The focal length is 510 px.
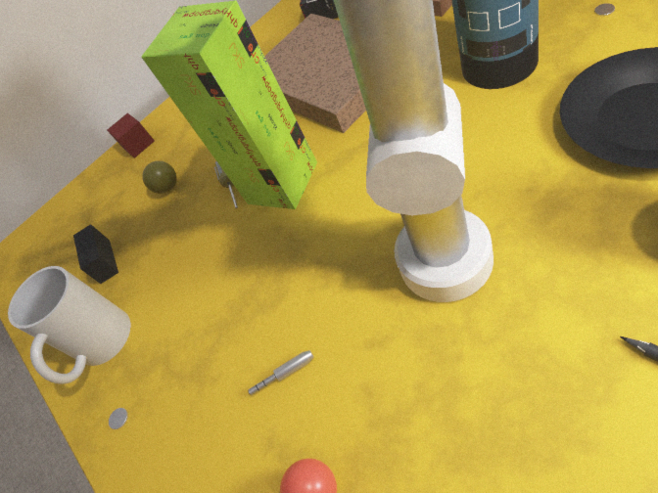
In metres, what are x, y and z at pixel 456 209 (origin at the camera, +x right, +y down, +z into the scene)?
(0.100, -0.029, 0.402)

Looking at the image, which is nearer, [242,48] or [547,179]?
[242,48]

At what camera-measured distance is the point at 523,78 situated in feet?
1.938

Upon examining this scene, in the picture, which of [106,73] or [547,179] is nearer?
[547,179]

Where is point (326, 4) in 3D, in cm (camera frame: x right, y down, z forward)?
(-0.3, -36.4, 77.3)

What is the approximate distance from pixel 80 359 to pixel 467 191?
439mm

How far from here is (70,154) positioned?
2.840ft

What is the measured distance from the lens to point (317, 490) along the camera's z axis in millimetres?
378

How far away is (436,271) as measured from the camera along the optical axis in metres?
0.451

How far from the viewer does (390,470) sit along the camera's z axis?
1.332ft

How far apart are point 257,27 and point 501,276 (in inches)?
24.16

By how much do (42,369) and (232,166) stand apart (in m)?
0.273

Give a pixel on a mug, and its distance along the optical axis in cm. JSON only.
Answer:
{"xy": [69, 323], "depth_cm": 50.5}

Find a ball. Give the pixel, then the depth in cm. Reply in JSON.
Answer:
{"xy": [159, 177], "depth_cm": 65.7}

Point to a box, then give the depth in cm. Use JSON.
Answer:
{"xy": [95, 254], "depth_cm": 60.7}

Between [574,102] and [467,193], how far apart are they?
0.146 m

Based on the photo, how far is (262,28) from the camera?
33.25 inches

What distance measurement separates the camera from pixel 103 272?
621 millimetres

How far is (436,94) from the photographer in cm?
31.0

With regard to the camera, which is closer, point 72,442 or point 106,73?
point 72,442
